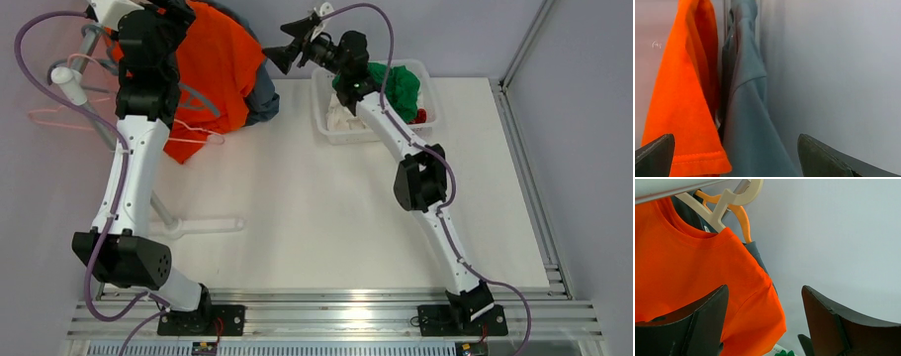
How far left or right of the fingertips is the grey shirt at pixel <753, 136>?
1.8 cm to the right
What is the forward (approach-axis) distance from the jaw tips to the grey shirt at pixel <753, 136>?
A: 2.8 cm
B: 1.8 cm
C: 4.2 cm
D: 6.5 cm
C
